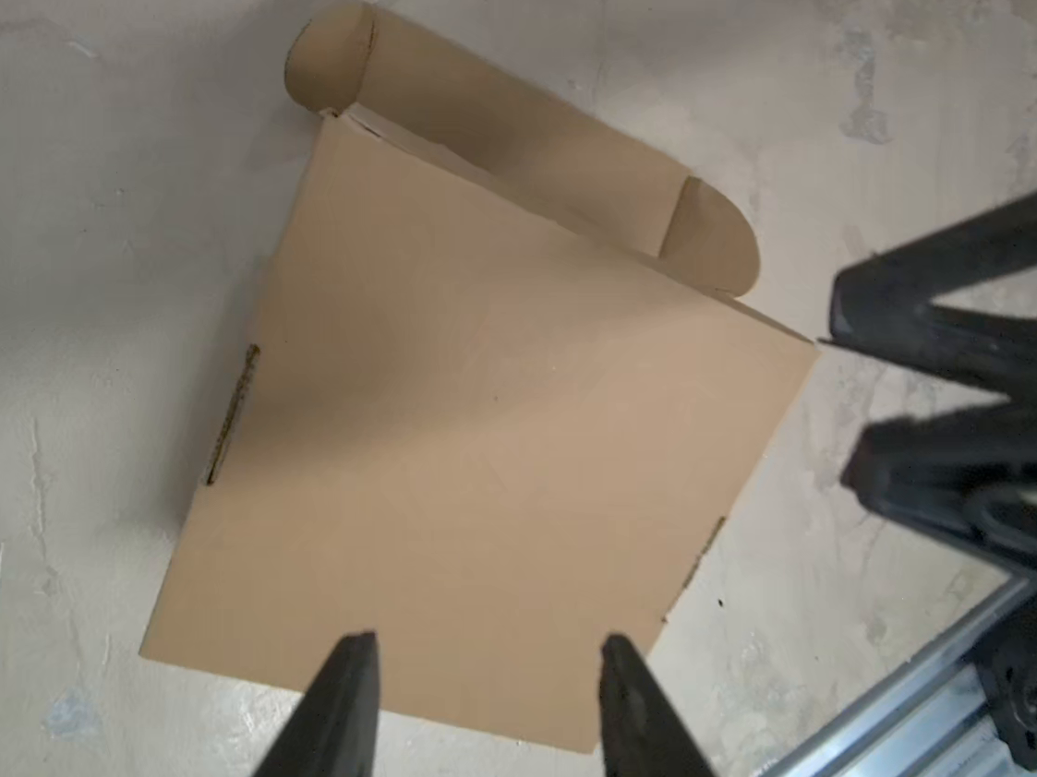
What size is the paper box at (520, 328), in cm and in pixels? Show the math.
Actual span ≈ 22.4 cm
Edge pixels: (425, 716), (575, 110)
Apparent span = √((575 - 425)² + (716 - 110)²) = 624 px
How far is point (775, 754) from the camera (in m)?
0.30
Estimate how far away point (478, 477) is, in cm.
17.4
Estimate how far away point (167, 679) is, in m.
0.22
